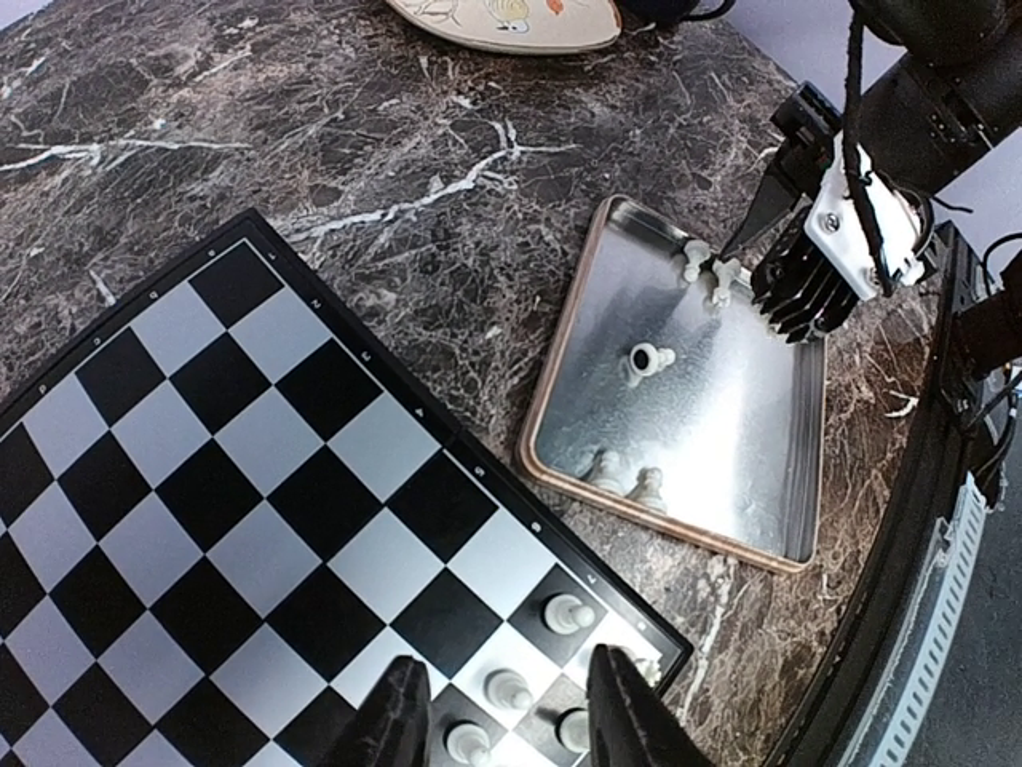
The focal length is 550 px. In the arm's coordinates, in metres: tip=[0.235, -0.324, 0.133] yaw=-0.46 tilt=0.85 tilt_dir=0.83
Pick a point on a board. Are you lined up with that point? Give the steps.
Board: at (246, 512)
Spot straight below the gripper: (423, 638)
Offset right in the image ≈ -0.068 m
Offset up in the image ≈ 0.042 m
Image right, in the arm's axes = (cos(yaw), sin(yaw)) = (cos(-0.46), sin(-0.46)) = (0.896, -0.444)
Image up, in the arm's axes = (-sin(yaw), cos(yaw)) = (0.444, 0.896)
Move = offset right × image right + offset up × image up = -0.068 × (0.896, -0.444) + 0.042 × (0.444, 0.896) = (-0.042, 0.068) m
Goal = tip + move = (0.235, -0.324) + (-0.042, 0.068) = (0.193, -0.256) m
Length of the move = √((-0.042)² + 0.068²) = 0.080 m
Lined up (within 0.02 m)? 0.080 ≥ 0.02, so no
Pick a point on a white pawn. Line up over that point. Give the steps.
White pawn: at (566, 615)
Spot straight below the gripper: (423, 638)
Offset right in the image ≈ 0.051 m
Offset up in the image ≈ 0.009 m
Image right, in the arm's axes = (cos(yaw), sin(yaw)) = (cos(-0.46), sin(-0.46)) = (0.896, -0.444)
Image up, in the arm's axes = (-sin(yaw), cos(yaw)) = (0.444, 0.896)
Move = offset right × image right + offset up × image up = 0.051 × (0.896, -0.444) + 0.009 × (0.444, 0.896) = (0.050, -0.015) m
Goal = tip + move = (0.235, -0.324) + (0.050, -0.015) = (0.285, -0.339) m
Length of the move = √(0.050² + (-0.015)²) = 0.052 m
Lined up before moving (within 0.02 m)? 0.052 ≥ 0.02, so no
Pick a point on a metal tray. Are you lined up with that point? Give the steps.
Metal tray: at (728, 422)
Spot straight below the gripper: (423, 638)
Offset right in the image ≈ 0.161 m
Offset up in the image ≈ 0.101 m
Image right, in the arm's axes = (cos(yaw), sin(yaw)) = (cos(-0.46), sin(-0.46)) = (0.896, -0.444)
Image up, in the arm's axes = (-sin(yaw), cos(yaw)) = (0.444, 0.896)
Move = offset right × image right + offset up × image up = 0.161 × (0.896, -0.444) + 0.101 × (0.444, 0.896) = (0.189, 0.019) m
Goal = tip + move = (0.235, -0.324) + (0.189, 0.019) = (0.424, -0.305) m
Length of the move = √(0.189² + 0.019²) = 0.190 m
Lined up (within 0.02 m)? 0.190 ≥ 0.02, so no
